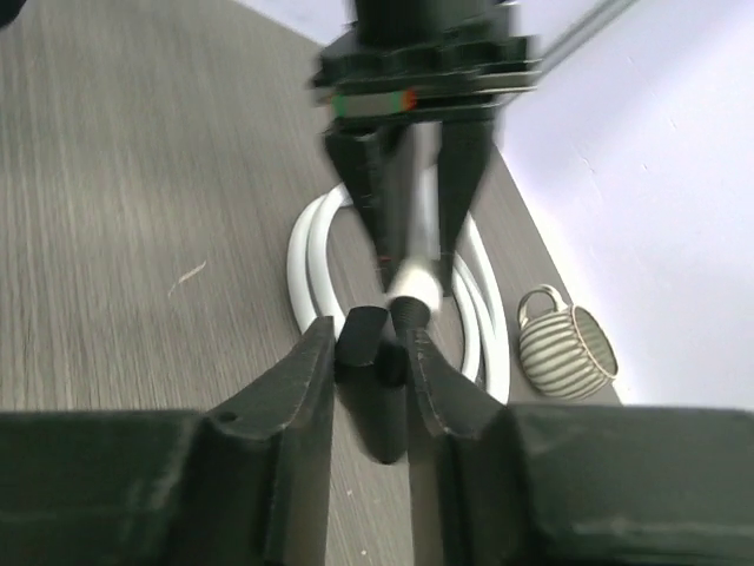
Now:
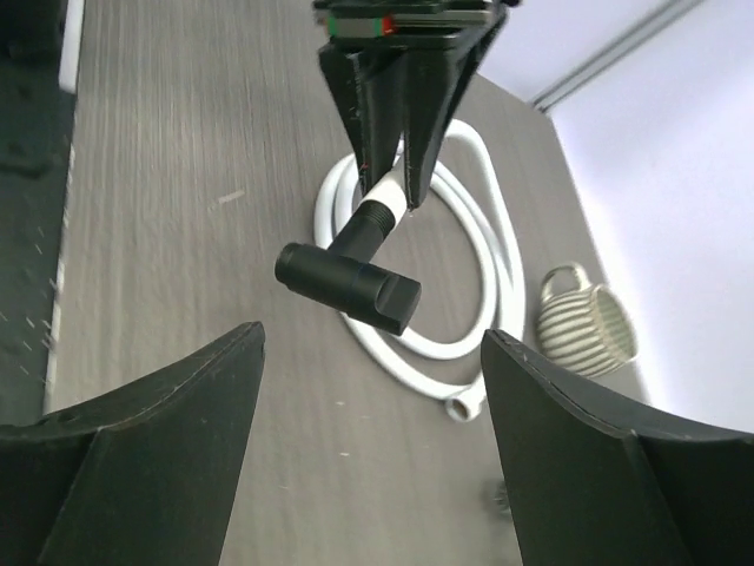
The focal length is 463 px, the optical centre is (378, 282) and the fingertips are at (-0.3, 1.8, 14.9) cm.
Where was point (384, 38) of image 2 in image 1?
[405, 113]
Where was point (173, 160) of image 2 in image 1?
[118, 240]
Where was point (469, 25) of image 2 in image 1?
[507, 90]
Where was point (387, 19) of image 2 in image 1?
[408, 92]
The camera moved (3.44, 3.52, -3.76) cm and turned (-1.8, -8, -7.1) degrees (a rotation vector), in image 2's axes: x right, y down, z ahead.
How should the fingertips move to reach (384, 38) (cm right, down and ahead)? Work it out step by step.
Match in image 1: (405, 113)
Lens distortion: small
Corrected for the turn = (405, 113) rotated by (1.8, 8, 7.1) degrees = (494, 101)
Shift in x = 494 - 384 = 110 px
Pixels from centre = 494 - 378 = 116 px
Depth = (focal length * move right - pixels from centre * move ahead) / shift = (463 * 3.44 - 116 * (-3.76)) / 110 = (1592.72 - (-436.16)) / 110 = 2028.88 / 110 = 18.4 cm
Right of the camera = (x - centre x) * depth / focal length = (384 - 378) * 18.4 / 463 = 0.2 cm
Down from the camera = (y - centre y) * depth / focal length = (38 - 282) * 18.4 / 463 = -9.7 cm
Offset = (right, down, depth) - fingertips = (0.2, -9.7, 18.4) - (-0.3, 1.8, 14.9) = (0.5, -11.5, 3.5) cm
Between the fingers? no
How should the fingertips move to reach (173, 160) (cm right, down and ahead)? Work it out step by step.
Match in image 1: (118, 240)
Lens distortion: small
Corrected for the turn = (118, 240) rotated by (1.8, 8, 7.1) degrees = (204, 202)
Shift in y = 202 - 160 = 42 px
Pixels from centre = 202 - 282 = -80 px
Depth = (focal length * move down - pixels from centre * move ahead) / shift = (463 * 3.52 - (-80) * (-3.76)) / 42 = (1629.76 - 300.8) / 42 = 1328.96 / 42 = 31.6 cm
Right of the camera ≈ -14.2 cm
Down from the camera ≈ -8.4 cm
Offset = (right, down, depth) - fingertips = (-14.2, -8.4, 31.6) - (-0.3, 1.8, 14.9) = (-13.9, -10.2, 16.7) cm
Between the fingers? no
